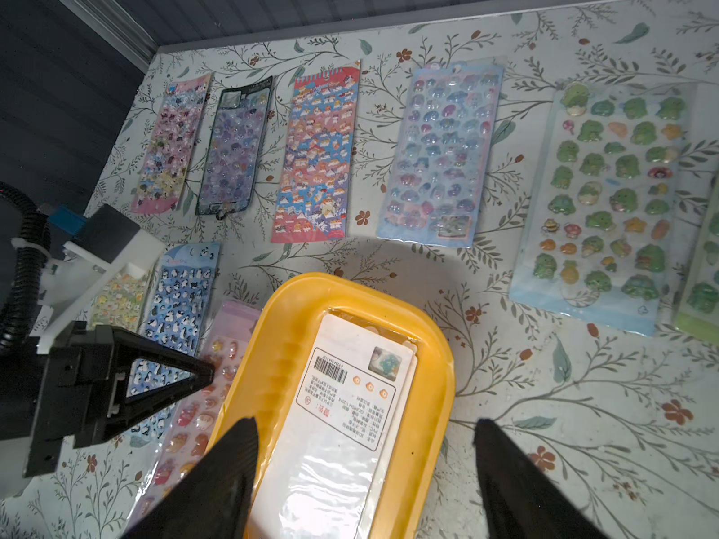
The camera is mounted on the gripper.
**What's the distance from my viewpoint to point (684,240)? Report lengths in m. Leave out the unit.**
0.218

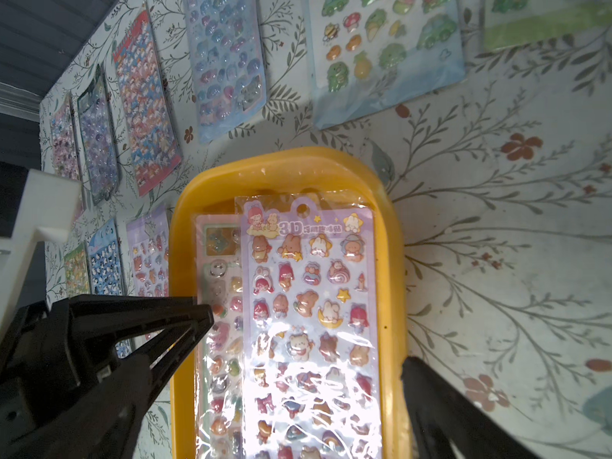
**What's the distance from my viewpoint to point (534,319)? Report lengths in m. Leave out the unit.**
0.148

